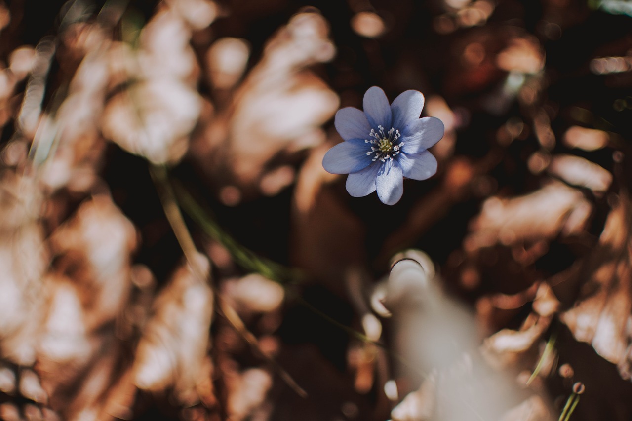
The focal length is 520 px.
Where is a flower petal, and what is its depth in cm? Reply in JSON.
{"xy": [347, 157], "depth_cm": 11.3}
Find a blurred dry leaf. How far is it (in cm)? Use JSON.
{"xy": [271, 111], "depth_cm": 13.3}
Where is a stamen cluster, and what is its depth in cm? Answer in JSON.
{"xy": [384, 143], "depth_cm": 12.2}
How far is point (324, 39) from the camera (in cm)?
14.3
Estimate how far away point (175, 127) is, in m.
0.141
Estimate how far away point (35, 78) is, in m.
0.155
